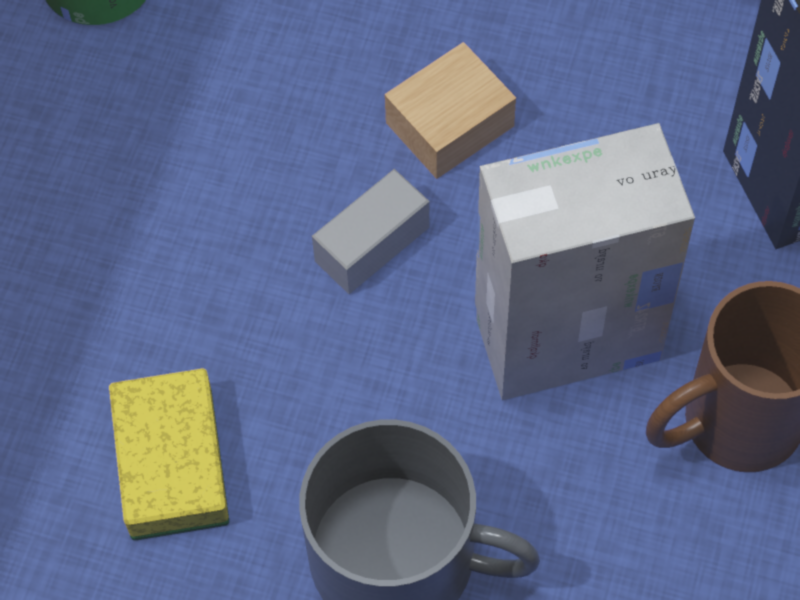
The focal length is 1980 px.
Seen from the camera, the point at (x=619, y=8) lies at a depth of 49.7 inches.
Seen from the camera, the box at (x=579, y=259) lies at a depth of 39.5 inches.
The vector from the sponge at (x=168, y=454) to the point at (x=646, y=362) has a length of 11.0 inches.
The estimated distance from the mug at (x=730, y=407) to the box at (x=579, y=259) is 4.9 inches.
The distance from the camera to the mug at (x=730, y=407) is 41.5 inches.
